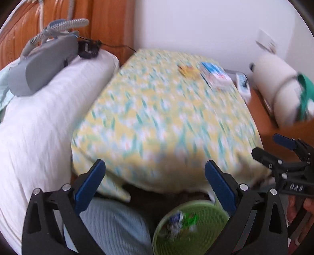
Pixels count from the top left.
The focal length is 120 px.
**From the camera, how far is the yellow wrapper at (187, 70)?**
~321 mm

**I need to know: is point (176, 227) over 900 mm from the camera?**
Nope

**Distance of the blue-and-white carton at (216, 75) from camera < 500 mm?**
Yep

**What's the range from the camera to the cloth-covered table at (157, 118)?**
~221 mm

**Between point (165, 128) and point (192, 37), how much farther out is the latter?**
~241 mm

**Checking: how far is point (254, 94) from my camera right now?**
~427 mm

